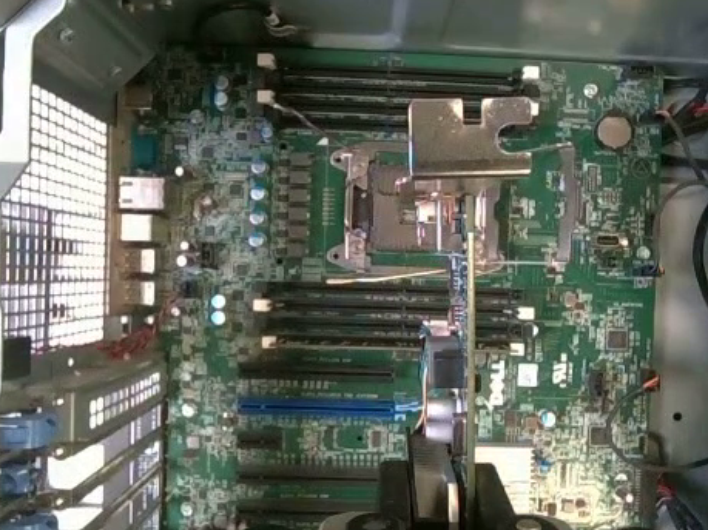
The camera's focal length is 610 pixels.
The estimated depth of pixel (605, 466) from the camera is 14 in.
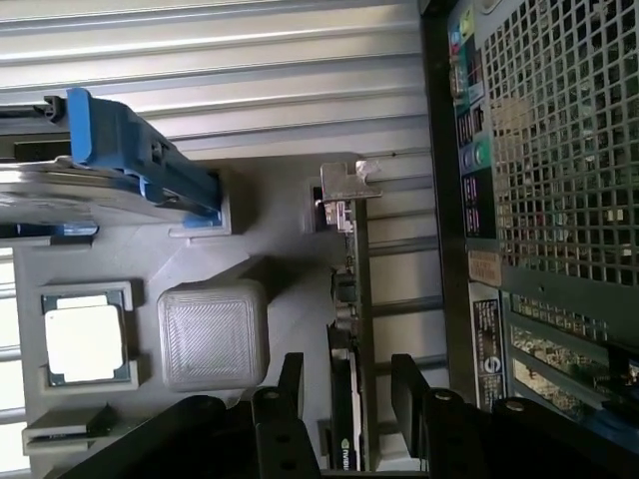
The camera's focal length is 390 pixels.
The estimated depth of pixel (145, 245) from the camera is 10 in.
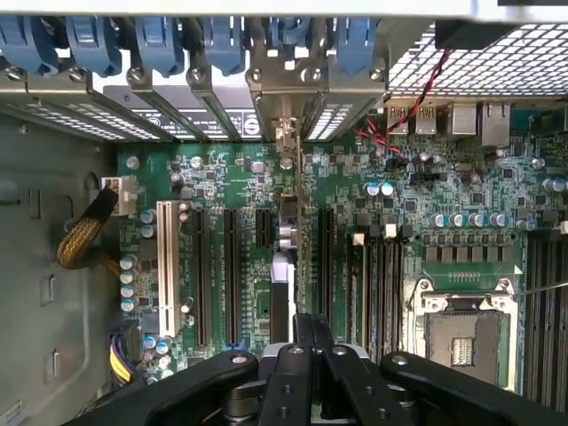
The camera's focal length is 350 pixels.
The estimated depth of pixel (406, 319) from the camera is 9 in.
